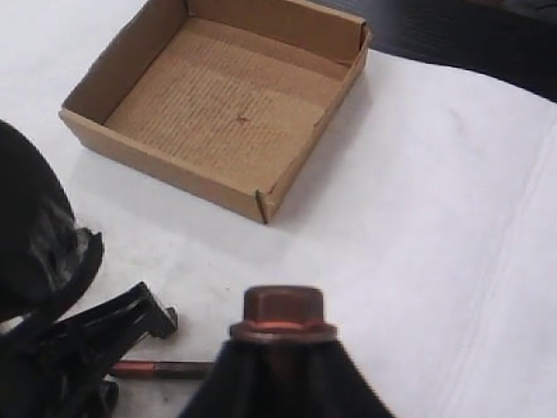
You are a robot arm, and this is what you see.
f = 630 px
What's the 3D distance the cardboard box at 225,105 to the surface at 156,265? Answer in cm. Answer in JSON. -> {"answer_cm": 13.0}
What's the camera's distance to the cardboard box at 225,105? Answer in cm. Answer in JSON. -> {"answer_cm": 45.3}
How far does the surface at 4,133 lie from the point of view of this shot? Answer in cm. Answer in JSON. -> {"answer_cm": 19.1}
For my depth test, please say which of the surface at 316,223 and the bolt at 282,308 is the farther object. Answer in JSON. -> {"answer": "surface at 316,223"}
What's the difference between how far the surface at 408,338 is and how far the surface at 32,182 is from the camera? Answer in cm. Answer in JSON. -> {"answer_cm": 16.1}
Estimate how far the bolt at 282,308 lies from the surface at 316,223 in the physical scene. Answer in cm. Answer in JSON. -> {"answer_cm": 28.8}
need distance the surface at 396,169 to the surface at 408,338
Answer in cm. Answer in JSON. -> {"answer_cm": 11.5}
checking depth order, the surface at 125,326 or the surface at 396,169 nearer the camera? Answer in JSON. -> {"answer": "surface at 125,326"}
